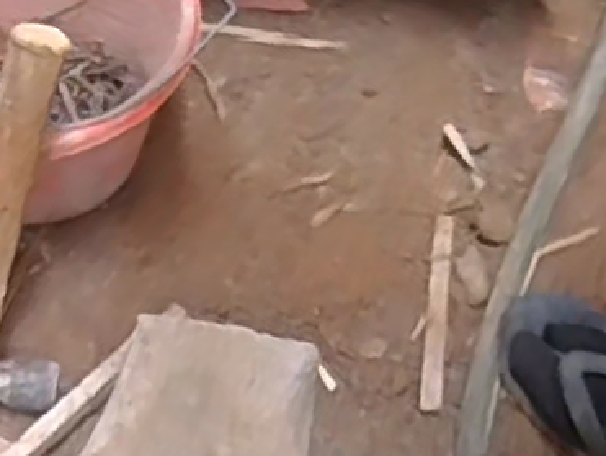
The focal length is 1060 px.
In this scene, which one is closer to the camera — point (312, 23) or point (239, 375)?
point (239, 375)

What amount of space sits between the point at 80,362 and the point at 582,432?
0.364 metres

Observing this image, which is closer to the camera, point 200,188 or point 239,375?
point 239,375

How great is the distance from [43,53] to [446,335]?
40.9 centimetres

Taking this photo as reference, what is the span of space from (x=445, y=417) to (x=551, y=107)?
0.338 m

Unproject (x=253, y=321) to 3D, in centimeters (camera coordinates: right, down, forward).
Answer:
(-3.9, 7.1, 83.6)

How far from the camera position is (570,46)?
1.051m

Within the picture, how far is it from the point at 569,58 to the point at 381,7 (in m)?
0.191

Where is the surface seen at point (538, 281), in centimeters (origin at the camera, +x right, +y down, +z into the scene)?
(18.9, 4.1, 90.3)

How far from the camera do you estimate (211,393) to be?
0.668 m

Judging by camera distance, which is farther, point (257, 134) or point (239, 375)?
point (257, 134)

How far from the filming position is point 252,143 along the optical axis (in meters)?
0.896

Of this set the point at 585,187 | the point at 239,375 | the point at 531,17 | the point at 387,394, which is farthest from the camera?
the point at 531,17

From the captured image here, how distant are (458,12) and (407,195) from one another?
230mm

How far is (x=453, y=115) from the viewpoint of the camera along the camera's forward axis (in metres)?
0.984

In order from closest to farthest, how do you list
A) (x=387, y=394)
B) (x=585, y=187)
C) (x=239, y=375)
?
(x=239, y=375) < (x=387, y=394) < (x=585, y=187)

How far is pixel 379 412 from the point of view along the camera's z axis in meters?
0.815

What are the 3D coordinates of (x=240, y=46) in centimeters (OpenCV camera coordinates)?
(-5.6, -16.5, 95.3)

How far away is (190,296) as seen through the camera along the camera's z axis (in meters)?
0.828

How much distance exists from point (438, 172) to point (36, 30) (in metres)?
0.440

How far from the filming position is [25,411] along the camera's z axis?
2.467 feet

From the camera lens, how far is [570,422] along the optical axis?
0.816m

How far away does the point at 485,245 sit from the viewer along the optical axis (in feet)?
2.961
